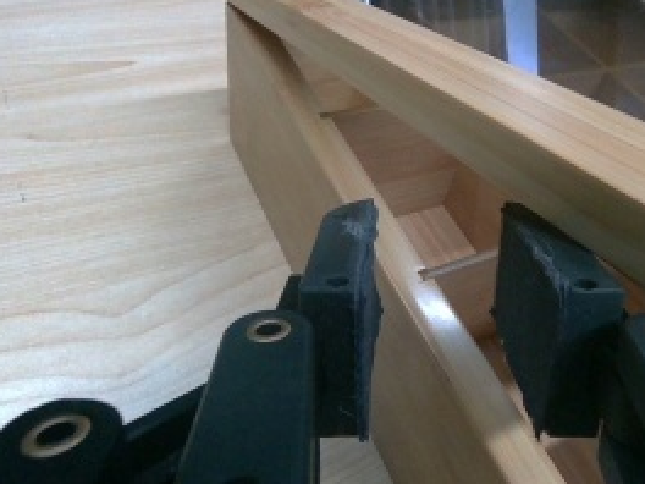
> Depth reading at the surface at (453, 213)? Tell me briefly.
I'd estimate 25 centimetres.
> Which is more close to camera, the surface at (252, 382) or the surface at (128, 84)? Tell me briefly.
The surface at (252, 382).
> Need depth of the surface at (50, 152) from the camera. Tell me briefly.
26 centimetres.
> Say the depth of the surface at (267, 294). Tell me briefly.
Looks like 22 centimetres.
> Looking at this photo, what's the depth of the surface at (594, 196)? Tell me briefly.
I'd say 8 centimetres.
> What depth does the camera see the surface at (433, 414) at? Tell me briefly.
It's about 14 centimetres away.
